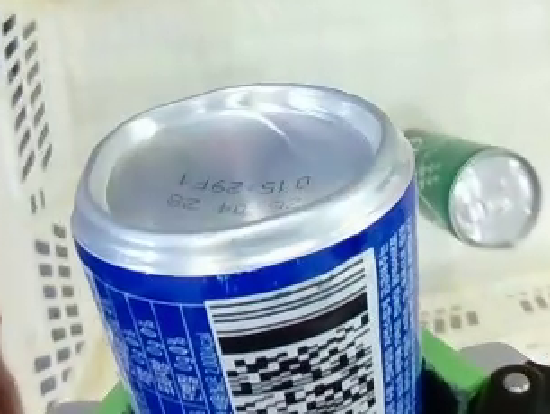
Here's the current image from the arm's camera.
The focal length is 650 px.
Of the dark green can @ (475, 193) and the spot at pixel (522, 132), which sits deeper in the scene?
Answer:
spot at pixel (522, 132)
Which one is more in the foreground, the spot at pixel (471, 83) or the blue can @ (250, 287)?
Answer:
blue can @ (250, 287)
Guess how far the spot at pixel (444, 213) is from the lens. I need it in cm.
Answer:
31.8
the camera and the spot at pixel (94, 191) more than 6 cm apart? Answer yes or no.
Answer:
yes
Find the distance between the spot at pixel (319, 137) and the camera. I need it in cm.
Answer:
9.8
